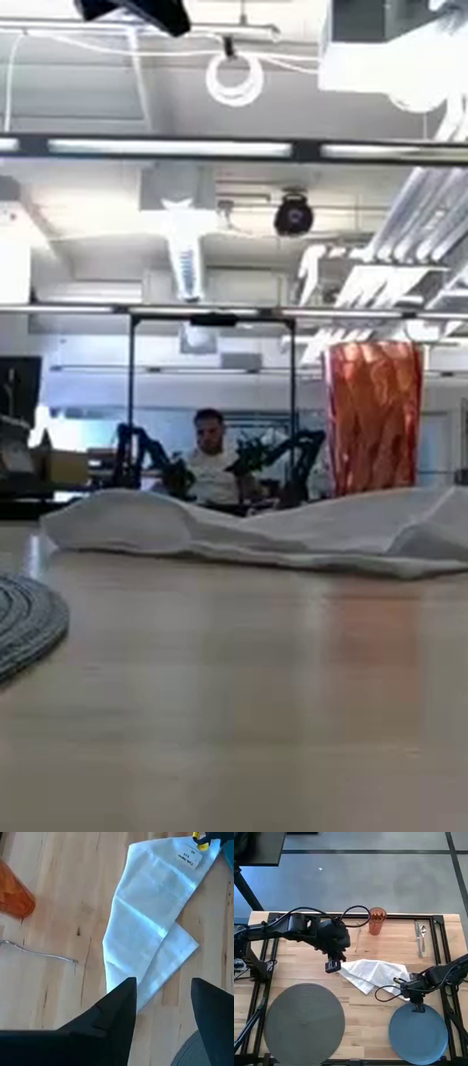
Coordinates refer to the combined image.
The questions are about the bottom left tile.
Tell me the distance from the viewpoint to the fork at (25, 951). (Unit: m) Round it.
Around 0.43 metres.
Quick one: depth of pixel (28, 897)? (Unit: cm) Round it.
Around 42 centimetres.
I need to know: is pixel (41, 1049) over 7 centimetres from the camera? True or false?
False.
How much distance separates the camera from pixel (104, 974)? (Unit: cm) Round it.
Around 41 centimetres.
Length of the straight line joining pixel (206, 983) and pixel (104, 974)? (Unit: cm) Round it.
Around 32 centimetres.
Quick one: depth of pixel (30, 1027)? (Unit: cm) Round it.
Around 40 centimetres.
